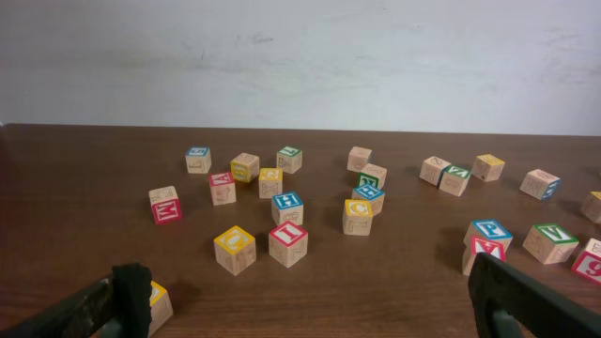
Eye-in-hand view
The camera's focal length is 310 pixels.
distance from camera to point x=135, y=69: 57.4 centimetres
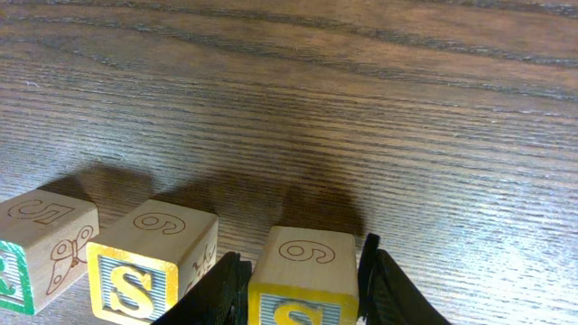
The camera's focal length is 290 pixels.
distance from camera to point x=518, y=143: 8.9 centimetres
